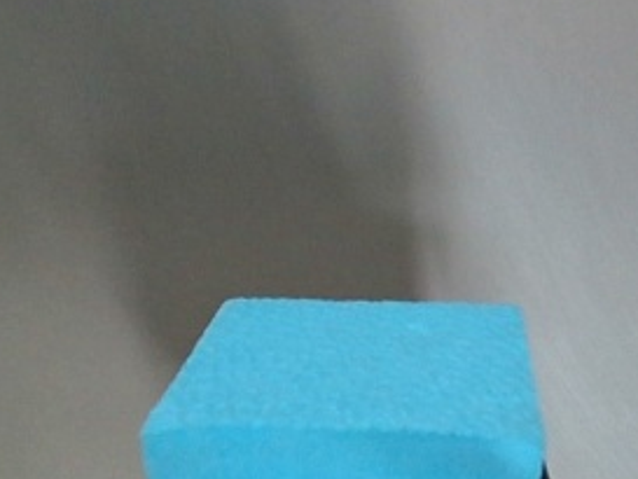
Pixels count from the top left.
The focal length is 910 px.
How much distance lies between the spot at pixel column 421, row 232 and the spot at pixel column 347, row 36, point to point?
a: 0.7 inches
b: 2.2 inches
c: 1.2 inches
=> b: 2.2 inches
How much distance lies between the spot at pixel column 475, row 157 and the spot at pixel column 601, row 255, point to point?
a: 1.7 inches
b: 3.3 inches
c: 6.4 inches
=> a: 1.7 inches
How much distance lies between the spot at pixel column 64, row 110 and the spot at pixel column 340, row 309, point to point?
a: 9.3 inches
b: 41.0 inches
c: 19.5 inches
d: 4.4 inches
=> d: 4.4 inches
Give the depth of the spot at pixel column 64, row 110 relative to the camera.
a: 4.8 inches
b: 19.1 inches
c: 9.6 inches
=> c: 9.6 inches
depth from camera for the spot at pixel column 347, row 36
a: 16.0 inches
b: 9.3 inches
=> b: 9.3 inches
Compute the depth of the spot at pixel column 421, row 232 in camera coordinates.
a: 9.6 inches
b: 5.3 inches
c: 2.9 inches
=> a: 9.6 inches
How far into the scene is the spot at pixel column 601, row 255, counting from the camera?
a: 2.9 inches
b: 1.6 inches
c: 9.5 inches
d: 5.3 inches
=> c: 9.5 inches
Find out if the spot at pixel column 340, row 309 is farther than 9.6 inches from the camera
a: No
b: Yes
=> a: No
